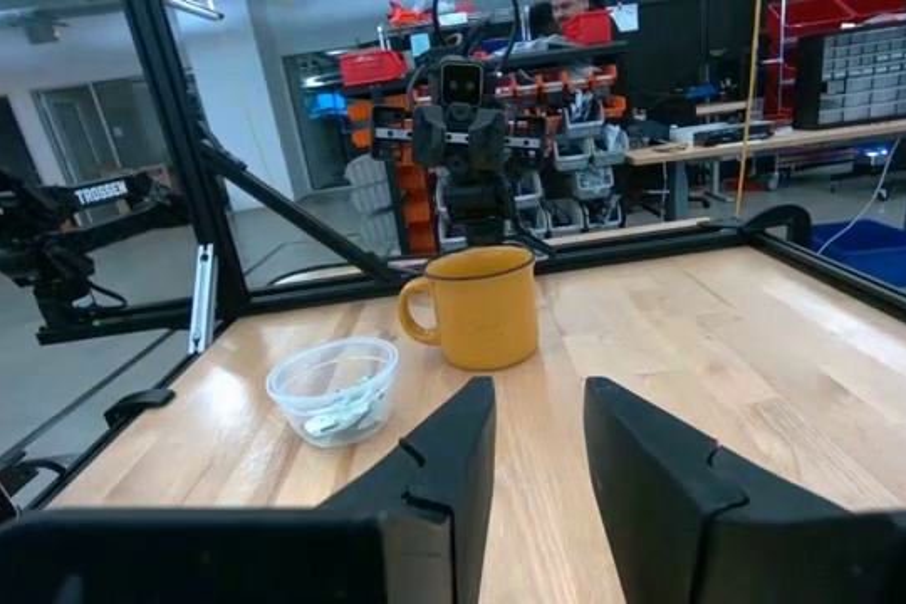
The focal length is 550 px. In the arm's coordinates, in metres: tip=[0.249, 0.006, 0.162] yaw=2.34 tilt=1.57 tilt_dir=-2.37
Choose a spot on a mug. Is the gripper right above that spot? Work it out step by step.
Mug: pixel (482, 306)
Where the gripper would land: below the picture
Offset right in the picture: about -0.028 m
Offset up in the picture: about 0.354 m
Picture right, in the arm's axes = (cos(yaw), sin(yaw)) = (cos(2.34), sin(2.34)) = (-0.696, 0.718)
Picture up, in the arm's axes = (-sin(yaw), cos(yaw)) = (-0.718, -0.696)
Move = offset right * picture right + offset up * picture up = -0.028 * (-0.696, 0.718) + 0.354 * (-0.718, -0.696) = (-0.235, -0.266) m
Goal = tip + move = (0.249, 0.006) + (-0.235, -0.266) = (0.014, -0.260) m
Length of the move = sqrt((-0.235)^2 + (-0.266)^2) = 0.355 m
Lined up (within 0.02 m)? 0.355 >= 0.02, so no
